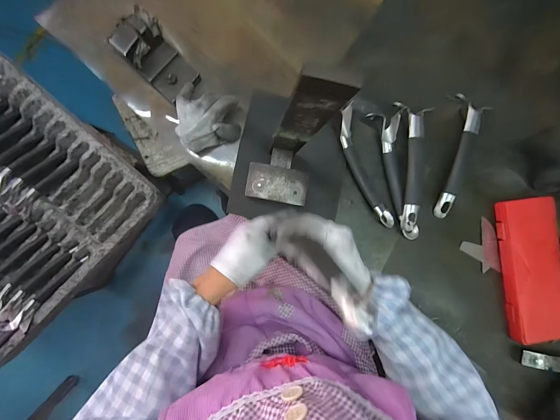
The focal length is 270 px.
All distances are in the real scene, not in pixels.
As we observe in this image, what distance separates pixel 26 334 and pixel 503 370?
39.56 inches

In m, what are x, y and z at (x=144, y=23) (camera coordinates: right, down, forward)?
(-0.181, -0.248, 0.359)

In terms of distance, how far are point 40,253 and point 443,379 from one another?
82.3cm

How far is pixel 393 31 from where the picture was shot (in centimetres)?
53.2

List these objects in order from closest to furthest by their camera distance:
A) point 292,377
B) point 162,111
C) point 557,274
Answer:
point 292,377, point 162,111, point 557,274

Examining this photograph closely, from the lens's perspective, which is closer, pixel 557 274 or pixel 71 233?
pixel 557 274

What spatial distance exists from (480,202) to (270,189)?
1.290 ft

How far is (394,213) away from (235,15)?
43.8cm

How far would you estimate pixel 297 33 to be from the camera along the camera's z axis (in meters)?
0.468

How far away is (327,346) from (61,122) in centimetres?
74.2

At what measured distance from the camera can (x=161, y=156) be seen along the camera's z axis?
0.813 meters

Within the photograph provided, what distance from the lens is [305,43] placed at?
0.468 m

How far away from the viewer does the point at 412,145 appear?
44.8 cm

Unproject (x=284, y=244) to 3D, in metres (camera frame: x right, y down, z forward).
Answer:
(0.005, 0.043, 0.334)

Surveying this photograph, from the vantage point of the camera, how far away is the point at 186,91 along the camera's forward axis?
37.5 cm

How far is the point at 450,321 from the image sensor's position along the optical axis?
49.7 cm

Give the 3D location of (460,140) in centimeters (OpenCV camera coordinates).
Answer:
(31.5, -12.1, 46.9)

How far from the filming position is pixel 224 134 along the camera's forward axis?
0.403 meters

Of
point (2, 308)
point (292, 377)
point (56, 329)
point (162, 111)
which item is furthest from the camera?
point (56, 329)

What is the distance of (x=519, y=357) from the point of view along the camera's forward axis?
49.1 cm

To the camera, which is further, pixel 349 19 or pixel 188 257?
pixel 188 257

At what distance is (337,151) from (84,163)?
586mm

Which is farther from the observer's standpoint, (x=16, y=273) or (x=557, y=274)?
(x=16, y=273)
